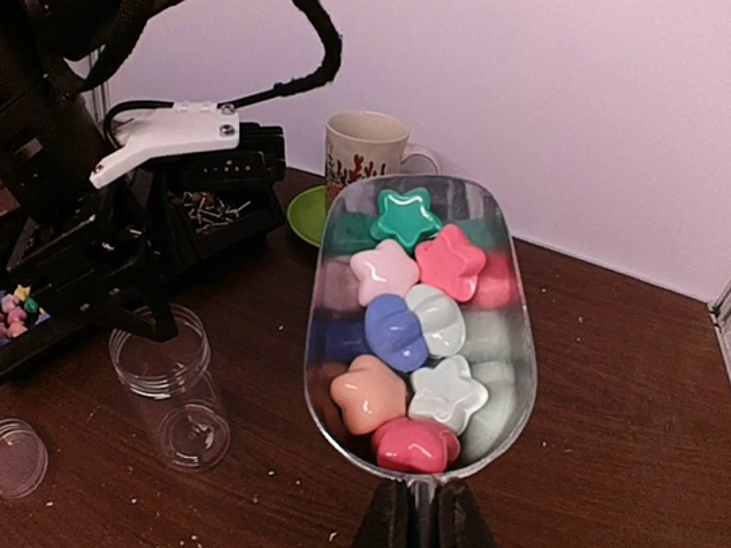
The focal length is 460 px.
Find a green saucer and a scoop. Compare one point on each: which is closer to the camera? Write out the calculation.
Green saucer: at (307, 211), depth ≈ 56.7 cm
Scoop: at (461, 203), depth ≈ 15.5 cm
Depths: 15.5 < 56.7
Closer to the camera: scoop
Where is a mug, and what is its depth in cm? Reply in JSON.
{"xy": [370, 144], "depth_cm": 45.5}
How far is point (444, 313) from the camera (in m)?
0.132
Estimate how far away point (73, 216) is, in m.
0.167
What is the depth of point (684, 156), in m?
0.515
